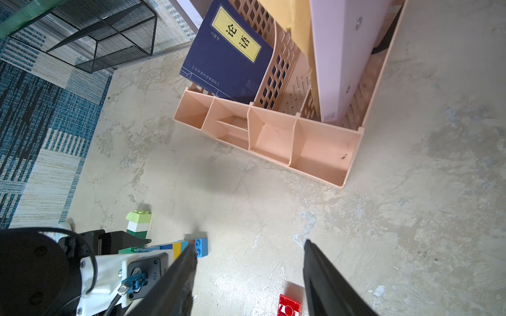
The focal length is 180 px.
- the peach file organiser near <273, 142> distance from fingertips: 9.5 inches
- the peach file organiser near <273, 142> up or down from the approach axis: down
